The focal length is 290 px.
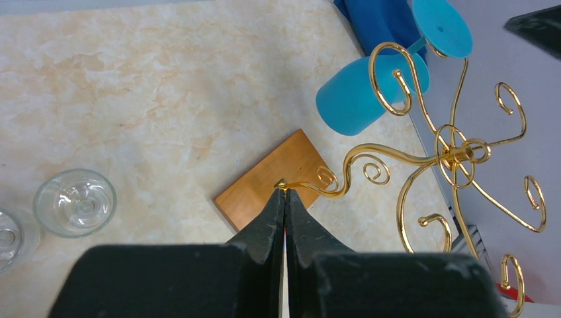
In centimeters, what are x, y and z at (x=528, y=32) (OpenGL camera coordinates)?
(27.2, 14.1, -31.6)

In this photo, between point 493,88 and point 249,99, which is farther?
point 493,88

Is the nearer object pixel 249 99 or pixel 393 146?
pixel 249 99

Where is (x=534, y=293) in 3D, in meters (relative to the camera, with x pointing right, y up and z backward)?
(0.651, -0.352, -0.739)

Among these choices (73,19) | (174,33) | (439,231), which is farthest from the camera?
(439,231)

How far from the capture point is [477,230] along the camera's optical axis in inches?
31.52

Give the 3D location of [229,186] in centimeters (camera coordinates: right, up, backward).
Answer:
(-8.9, -4.4, -45.9)

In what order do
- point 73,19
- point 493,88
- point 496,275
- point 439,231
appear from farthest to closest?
point 496,275 → point 439,231 → point 493,88 → point 73,19

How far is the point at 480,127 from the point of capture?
70.7 centimetres

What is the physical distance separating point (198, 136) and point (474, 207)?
0.76m

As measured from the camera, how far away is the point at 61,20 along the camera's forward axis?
40.0 cm

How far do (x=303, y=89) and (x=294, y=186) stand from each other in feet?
0.69

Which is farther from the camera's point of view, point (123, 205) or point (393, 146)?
point (393, 146)

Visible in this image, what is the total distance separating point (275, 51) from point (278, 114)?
135 mm

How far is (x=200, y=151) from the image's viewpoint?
46.1 cm

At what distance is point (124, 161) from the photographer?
40.5 cm

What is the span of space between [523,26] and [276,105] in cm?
37.0

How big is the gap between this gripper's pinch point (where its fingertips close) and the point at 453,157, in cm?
17.5

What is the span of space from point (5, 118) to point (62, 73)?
0.09 metres

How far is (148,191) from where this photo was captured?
41.3cm

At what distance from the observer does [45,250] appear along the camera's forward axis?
345 mm

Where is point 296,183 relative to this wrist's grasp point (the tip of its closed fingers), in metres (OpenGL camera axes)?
(0.020, -0.023, -0.357)

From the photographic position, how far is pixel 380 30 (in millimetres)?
664

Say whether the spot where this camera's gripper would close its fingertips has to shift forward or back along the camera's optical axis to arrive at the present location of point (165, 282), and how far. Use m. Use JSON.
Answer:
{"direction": "back", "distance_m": 0.119}

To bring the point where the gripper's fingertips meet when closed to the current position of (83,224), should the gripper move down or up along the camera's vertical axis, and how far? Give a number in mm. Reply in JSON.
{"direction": "down", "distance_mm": 63}

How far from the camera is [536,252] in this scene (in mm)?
704

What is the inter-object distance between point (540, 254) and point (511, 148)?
0.28 m
